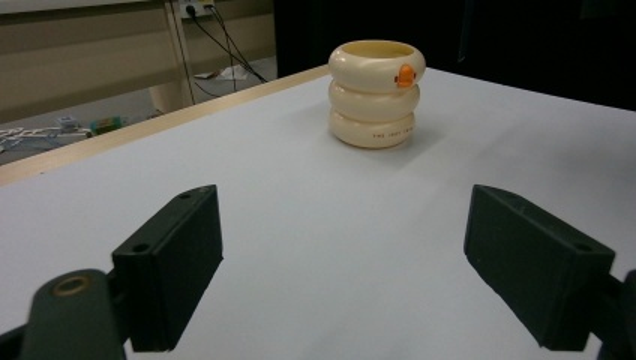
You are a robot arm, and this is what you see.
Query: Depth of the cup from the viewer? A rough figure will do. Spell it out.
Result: Twelve inches.
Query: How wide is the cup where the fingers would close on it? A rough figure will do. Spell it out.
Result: Four inches.
